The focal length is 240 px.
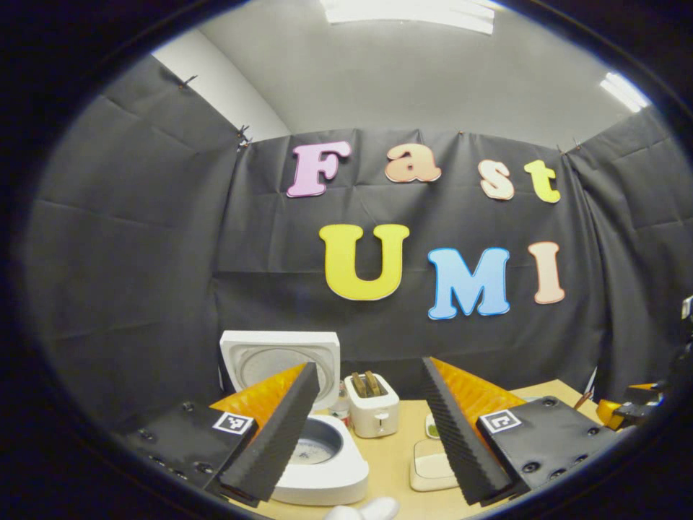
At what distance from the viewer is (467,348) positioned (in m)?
0.799

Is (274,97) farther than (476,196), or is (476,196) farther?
(274,97)

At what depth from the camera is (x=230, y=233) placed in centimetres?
106.4

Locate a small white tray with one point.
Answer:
(432, 468)

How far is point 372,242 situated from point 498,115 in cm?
281.2

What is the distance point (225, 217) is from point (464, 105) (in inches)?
114.64

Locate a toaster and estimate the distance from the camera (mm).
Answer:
[372, 404], 519 mm

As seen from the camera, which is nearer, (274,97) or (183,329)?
(183,329)

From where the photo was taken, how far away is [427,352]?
0.833 m

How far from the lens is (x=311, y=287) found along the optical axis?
95.3 centimetres

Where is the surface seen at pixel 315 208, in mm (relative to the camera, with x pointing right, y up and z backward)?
(-147, 269, -1029)

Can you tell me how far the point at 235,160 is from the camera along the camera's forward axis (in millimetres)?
1185

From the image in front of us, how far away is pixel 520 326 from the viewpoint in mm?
754

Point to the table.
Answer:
[404,462]

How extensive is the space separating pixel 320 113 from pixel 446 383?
11.739 ft

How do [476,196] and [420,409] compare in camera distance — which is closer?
[420,409]

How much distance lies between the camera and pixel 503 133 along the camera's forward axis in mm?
2134

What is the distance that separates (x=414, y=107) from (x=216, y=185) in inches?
102.67

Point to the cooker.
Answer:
[318,455]

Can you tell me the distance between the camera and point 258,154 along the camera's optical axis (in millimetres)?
1188

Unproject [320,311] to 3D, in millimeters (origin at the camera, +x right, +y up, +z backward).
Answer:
(-112, -243, -932)
